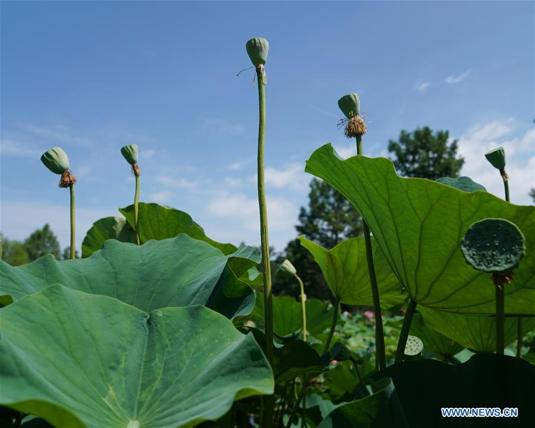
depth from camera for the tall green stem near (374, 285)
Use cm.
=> Roughly 111.8 centimeters.
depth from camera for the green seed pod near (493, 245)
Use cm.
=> Roughly 92.1 centimeters.
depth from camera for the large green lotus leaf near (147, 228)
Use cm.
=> Roughly 177.5 centimeters.
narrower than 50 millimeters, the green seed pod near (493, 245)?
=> no
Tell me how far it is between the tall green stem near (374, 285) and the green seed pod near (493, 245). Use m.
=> My estimate is 0.261 meters.
